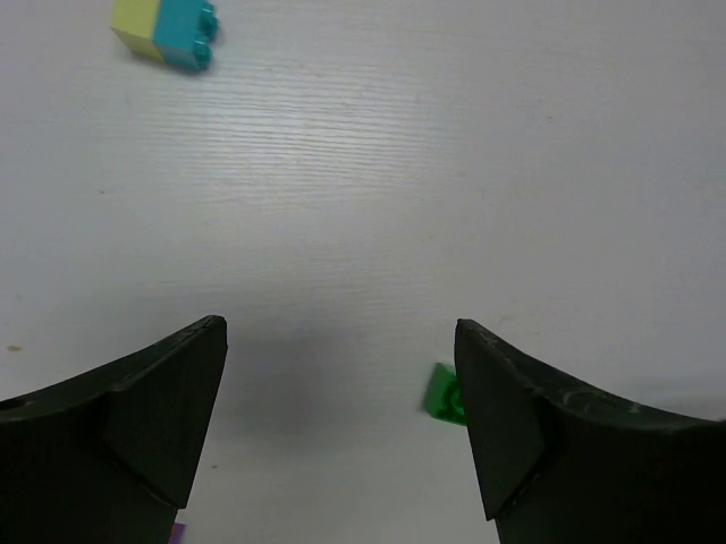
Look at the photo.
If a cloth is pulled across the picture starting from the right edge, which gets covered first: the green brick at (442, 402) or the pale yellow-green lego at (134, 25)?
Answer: the green brick
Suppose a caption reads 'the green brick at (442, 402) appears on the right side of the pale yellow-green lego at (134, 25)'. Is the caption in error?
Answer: no
